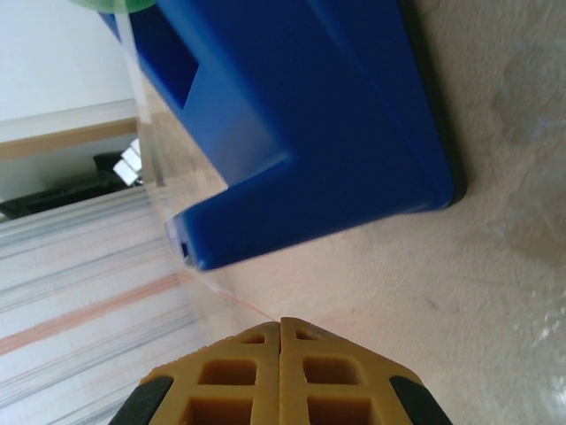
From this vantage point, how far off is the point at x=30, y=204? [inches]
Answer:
134.8 inches
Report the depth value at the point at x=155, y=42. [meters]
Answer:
0.098 meters
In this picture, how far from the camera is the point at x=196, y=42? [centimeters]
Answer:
7.1 centimeters
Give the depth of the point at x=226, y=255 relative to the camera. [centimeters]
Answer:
6.9 centimeters
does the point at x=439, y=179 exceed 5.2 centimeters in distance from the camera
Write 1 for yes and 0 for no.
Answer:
1
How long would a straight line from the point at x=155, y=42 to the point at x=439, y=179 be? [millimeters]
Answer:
85 millimeters
